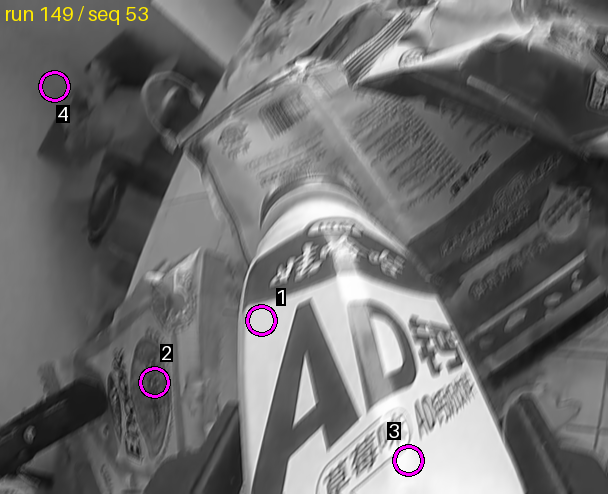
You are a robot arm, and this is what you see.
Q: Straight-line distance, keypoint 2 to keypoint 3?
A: I'd say 0.115 metres.
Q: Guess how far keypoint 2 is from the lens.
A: Depth: 0.165 metres.
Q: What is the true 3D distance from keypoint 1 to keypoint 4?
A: About 1.751 metres apart.
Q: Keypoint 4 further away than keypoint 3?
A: yes
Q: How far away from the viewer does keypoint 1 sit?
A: Depth: 0.117 metres.
